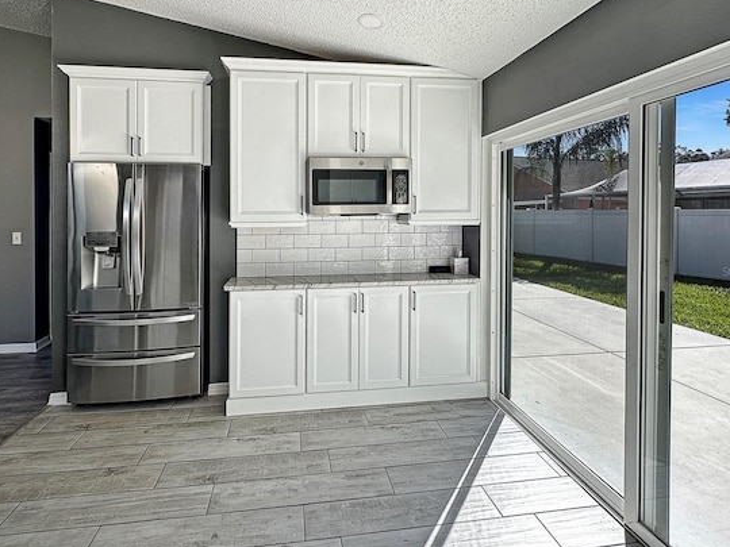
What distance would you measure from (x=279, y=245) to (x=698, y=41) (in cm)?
291

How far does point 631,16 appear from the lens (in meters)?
2.21

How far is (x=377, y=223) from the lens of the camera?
414cm

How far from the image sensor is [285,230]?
4.00 metres

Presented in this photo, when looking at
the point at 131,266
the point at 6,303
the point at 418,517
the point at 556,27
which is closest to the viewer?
the point at 418,517

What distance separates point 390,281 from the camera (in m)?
3.68

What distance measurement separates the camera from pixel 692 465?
209 centimetres

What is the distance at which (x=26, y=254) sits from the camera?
504 cm

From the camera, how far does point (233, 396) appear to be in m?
3.50

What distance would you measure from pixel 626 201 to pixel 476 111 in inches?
68.3

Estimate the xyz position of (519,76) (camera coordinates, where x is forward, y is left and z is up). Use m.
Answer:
(3.28, -0.99, 1.26)

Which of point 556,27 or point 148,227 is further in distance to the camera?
point 148,227

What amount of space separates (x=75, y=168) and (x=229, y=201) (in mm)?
1077

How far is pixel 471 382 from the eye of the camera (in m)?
3.92

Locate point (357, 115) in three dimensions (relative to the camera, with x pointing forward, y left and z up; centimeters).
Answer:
(365, 6, 115)

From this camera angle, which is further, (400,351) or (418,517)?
(400,351)

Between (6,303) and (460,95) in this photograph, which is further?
(6,303)

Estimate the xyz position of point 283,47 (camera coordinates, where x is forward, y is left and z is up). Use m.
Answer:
(3.95, 0.65, 1.78)

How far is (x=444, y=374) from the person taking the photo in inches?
151

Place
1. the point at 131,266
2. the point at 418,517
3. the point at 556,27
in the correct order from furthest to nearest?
the point at 131,266 → the point at 556,27 → the point at 418,517

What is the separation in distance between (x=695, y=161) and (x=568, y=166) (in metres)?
0.99

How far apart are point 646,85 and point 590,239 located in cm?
86

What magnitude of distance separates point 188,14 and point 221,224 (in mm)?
1535
